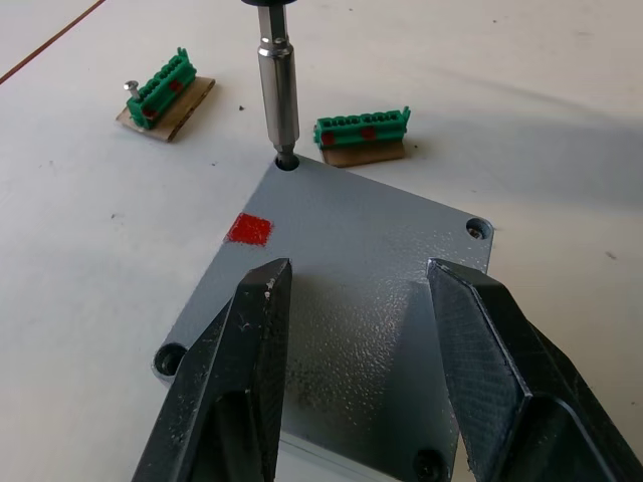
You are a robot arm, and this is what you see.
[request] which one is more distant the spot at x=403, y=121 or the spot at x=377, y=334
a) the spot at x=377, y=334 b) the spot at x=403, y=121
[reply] b
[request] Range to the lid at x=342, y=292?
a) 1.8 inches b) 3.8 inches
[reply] b
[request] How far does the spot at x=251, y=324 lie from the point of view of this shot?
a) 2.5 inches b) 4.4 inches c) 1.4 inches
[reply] a
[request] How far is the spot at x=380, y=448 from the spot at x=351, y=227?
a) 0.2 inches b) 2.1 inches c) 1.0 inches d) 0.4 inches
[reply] b
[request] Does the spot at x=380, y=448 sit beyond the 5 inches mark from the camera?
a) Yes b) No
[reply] b
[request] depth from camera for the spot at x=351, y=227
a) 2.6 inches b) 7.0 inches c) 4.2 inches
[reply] c
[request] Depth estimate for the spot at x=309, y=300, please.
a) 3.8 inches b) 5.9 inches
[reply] a
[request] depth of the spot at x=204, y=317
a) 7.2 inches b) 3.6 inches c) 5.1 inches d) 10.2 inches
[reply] b
